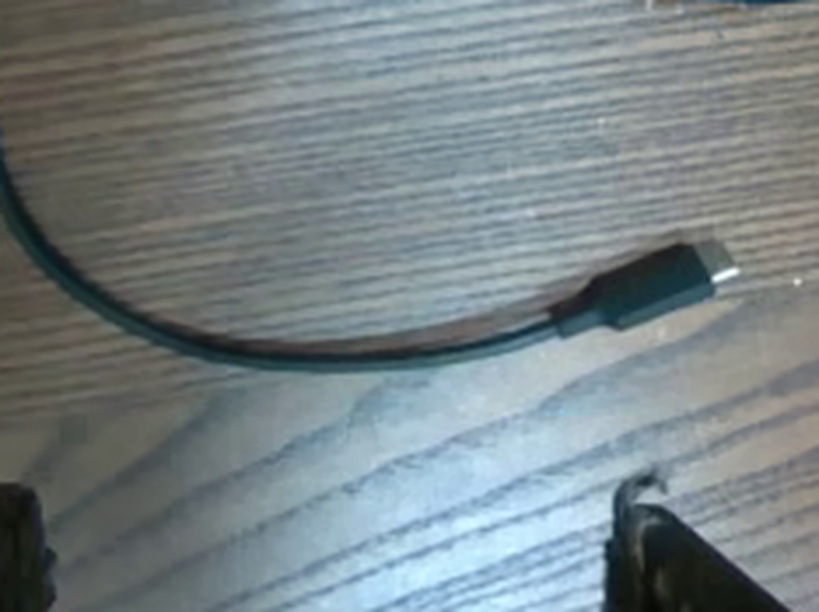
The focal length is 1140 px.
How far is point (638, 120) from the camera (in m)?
0.244
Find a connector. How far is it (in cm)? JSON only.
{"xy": [670, 278], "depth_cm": 25.0}
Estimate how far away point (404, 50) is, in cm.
23.7
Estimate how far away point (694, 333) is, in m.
0.256
